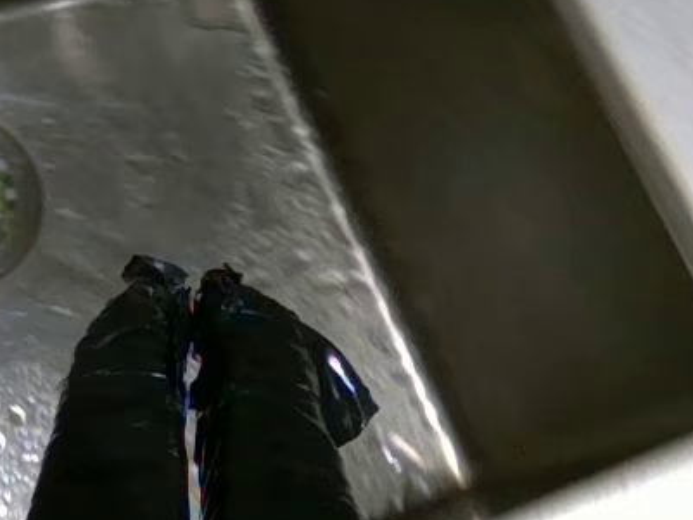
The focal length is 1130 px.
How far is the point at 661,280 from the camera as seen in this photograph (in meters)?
0.555

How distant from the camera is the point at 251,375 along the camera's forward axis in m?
0.123

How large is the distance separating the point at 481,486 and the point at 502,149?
19.3 cm

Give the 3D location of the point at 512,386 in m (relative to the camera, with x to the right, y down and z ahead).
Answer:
(0.087, 0.070, 0.645)

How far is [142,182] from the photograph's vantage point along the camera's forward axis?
68.1cm

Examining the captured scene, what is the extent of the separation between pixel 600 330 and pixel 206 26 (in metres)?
0.315

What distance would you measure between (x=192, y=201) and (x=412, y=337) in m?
0.155

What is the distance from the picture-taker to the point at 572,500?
0.457 m

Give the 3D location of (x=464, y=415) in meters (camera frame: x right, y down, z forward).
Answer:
(0.066, 0.092, 0.683)

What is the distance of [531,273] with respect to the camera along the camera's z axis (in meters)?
0.615

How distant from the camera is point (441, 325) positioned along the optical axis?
2.232 ft

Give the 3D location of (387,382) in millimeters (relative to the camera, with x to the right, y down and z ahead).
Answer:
(23, 74, 690)

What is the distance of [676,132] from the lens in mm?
549

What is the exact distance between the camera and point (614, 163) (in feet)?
1.840

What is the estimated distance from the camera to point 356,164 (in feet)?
2.325

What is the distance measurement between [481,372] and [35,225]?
0.876 feet

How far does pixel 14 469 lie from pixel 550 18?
13.60 inches

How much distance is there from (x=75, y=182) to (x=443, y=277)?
0.219 metres
